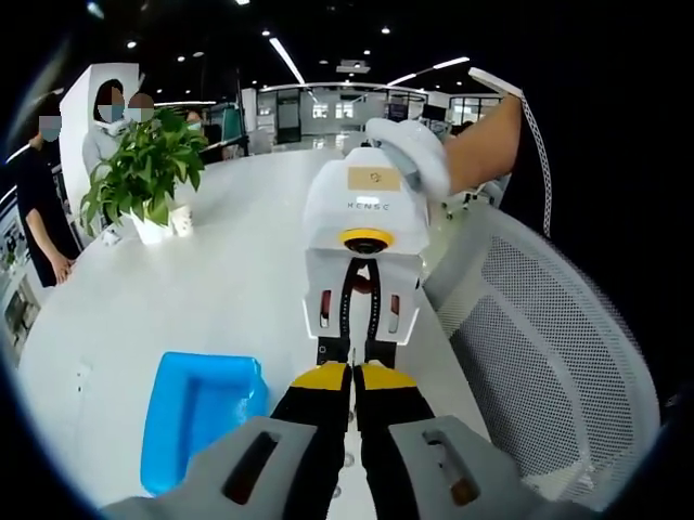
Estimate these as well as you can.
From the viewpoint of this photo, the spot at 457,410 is 18.8 centimetres away.
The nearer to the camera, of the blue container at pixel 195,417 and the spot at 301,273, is the blue container at pixel 195,417.
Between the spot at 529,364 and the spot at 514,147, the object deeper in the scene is the spot at 514,147.
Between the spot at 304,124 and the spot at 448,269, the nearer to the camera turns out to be the spot at 448,269.
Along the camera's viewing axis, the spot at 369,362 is 14.9 centimetres out.
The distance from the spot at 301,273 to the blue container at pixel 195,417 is 27.5 centimetres.
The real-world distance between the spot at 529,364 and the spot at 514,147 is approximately 26.7 centimetres.
